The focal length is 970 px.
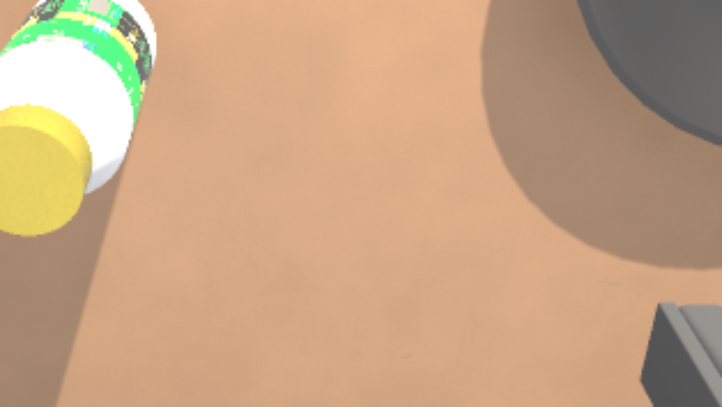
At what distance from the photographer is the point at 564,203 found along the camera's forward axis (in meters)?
0.360

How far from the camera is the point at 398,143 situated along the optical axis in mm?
343

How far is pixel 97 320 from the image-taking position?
370 mm

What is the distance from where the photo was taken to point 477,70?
0.333m

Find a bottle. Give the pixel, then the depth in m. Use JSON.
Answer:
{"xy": [58, 106], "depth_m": 0.236}

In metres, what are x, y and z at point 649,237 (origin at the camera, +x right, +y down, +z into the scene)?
(0.105, 0.012, 0.370)

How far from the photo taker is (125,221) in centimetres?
35.0

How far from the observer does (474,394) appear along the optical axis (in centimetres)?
40.0

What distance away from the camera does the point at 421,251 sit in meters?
0.366

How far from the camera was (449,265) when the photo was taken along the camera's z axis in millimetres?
369
